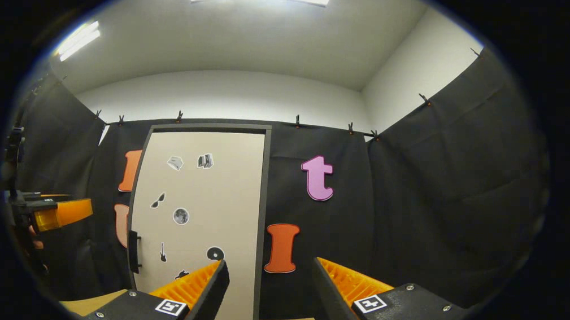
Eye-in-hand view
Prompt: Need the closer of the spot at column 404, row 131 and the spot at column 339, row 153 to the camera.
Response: The spot at column 404, row 131.

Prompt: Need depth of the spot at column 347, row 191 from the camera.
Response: ~105.1 centimetres.

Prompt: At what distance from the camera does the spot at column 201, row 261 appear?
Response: ~35.7 centimetres.

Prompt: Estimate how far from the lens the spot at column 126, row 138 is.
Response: ~95.2 centimetres.

